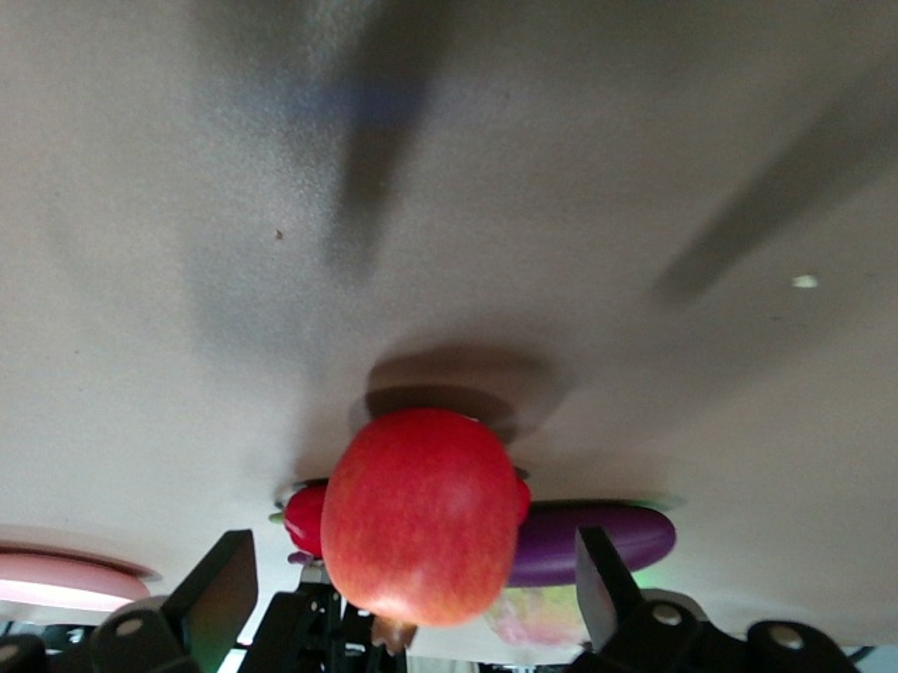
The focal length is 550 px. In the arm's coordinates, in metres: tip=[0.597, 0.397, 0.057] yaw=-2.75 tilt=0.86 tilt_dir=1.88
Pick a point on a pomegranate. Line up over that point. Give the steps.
Pomegranate: at (423, 512)
Where the gripper would land: (424, 465)
Gap right in the image ≈ 0.000 m
Gap up in the image ≈ -0.007 m
Image right, in the arm's axes = (cos(yaw), sin(yaw)) = (cos(-2.75), sin(-2.75)) = (-0.924, -0.382)
Image up, in the arm's axes = (-sin(yaw), cos(yaw)) = (0.382, -0.924)
Move = gap right · image right + gap up · image up = 0.000 · (-0.924, -0.382) + (-0.007) · (0.382, -0.924) = (-0.003, 0.006) m
Target = tip + move = (0.597, 0.397) + (-0.003, 0.006) = (0.594, 0.403) m
Distance to move = √((-0.003)² + 0.006²) = 0.007 m
Lined up before moving (within 0.02 m)? 0.007 < 0.02, so yes
